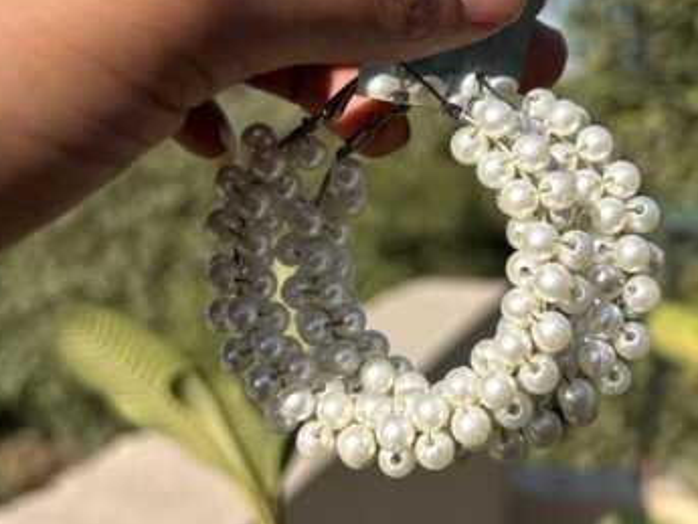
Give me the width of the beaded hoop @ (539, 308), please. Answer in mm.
73 mm
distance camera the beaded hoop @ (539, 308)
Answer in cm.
26.6 cm
